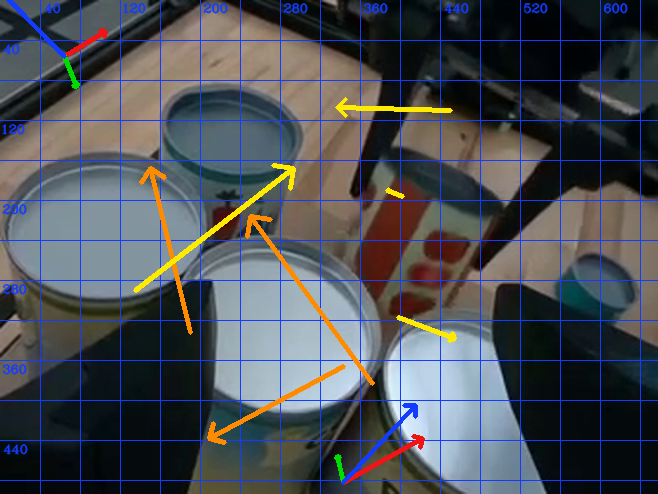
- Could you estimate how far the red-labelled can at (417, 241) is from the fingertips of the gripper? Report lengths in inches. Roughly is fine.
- 7 inches in a straight line.
